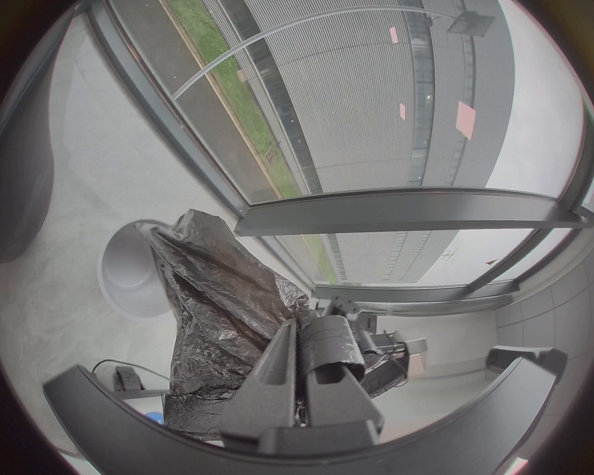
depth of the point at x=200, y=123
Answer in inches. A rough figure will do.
Depth: 19 in.
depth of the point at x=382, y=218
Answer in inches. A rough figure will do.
Depth: 22 in.
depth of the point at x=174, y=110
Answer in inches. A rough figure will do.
Depth: 16 in.
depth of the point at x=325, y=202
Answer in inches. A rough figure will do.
Depth: 27 in.
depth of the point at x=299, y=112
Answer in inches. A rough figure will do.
Depth: 17 in.
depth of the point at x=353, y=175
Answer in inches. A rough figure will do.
Depth: 23 in.
